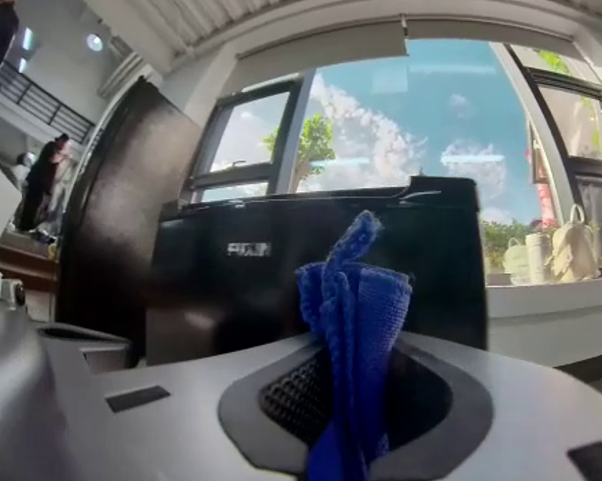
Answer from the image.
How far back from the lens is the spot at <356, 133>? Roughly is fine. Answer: 126 centimeters.
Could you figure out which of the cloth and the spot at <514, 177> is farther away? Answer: The spot at <514, 177>.
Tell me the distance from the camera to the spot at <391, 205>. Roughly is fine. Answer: 16 centimeters.
